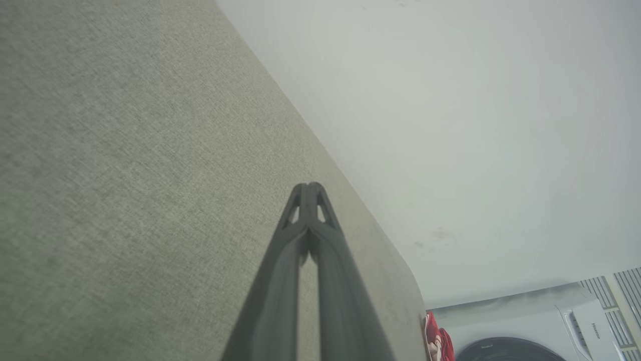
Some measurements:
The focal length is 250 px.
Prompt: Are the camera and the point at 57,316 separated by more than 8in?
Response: no

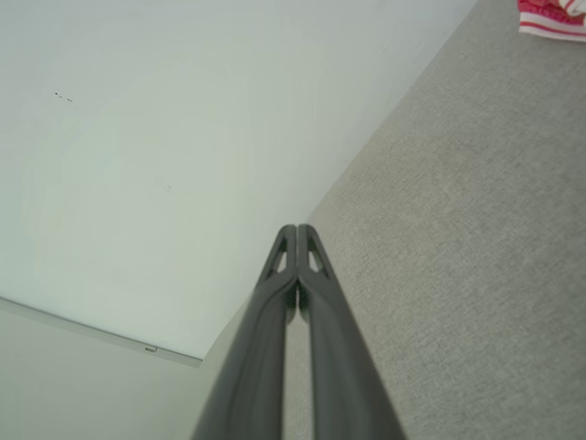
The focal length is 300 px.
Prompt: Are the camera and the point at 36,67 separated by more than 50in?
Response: no

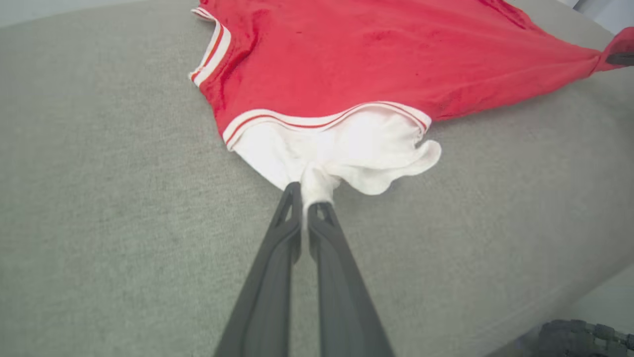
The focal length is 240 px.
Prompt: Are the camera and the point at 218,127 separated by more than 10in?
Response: no

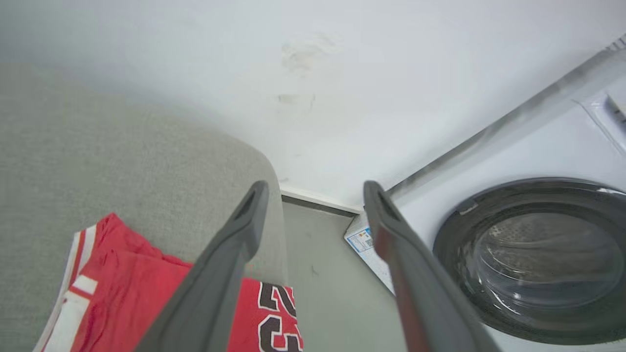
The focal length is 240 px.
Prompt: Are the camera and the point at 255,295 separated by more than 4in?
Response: yes

